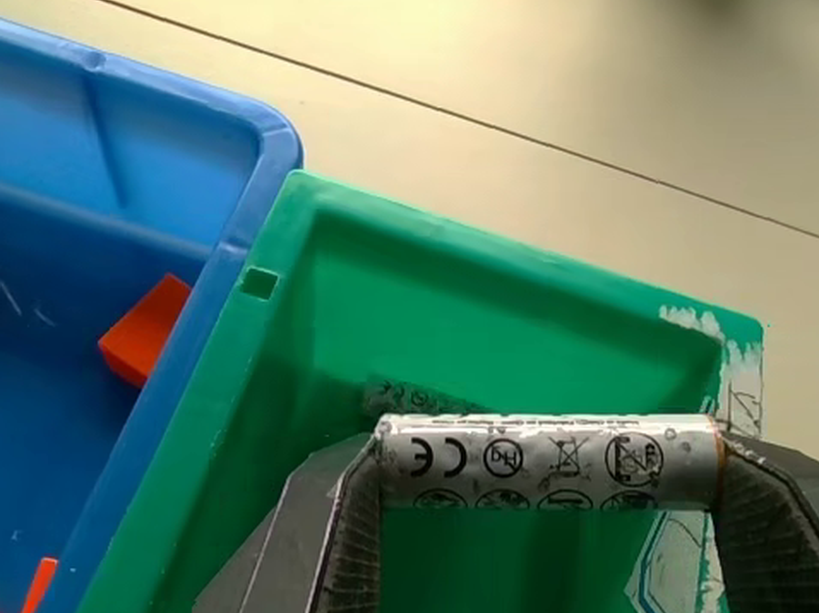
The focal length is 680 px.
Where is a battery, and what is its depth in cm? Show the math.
Location: (549, 464)
Endpoints: (547, 416), (547, 507)
Span in the image = 507 − 416 = 91 px
Actual span ≈ 1.3 cm
Distance = focal length × actual span / span in the image = 680 × 1.3 / 91 = 9.7 cm
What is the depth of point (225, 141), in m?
0.17
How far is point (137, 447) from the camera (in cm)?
12.8
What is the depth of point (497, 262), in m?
0.15
